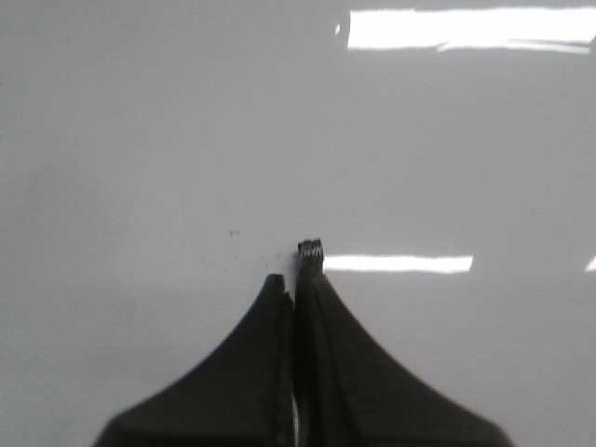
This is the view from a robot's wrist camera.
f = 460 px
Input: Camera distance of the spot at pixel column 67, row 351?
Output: About 39.8 cm
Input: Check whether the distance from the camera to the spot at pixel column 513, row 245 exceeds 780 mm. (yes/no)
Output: No
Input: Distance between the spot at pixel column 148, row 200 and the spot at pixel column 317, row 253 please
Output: About 16.1 cm
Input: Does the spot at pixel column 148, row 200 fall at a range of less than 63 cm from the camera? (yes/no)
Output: Yes
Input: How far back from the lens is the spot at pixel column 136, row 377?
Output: About 39.6 cm
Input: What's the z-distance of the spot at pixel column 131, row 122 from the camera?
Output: About 43.0 cm
